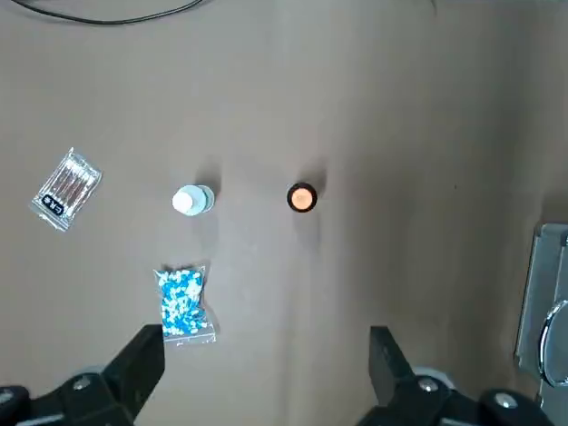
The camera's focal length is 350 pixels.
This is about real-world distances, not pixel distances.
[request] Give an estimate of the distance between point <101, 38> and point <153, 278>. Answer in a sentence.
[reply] My estimate is 41 centimetres.
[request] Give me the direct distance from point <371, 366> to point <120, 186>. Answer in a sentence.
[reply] My estimate is 58 centimetres.
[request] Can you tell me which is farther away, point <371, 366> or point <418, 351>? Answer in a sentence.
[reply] Point <418, 351> is deeper.
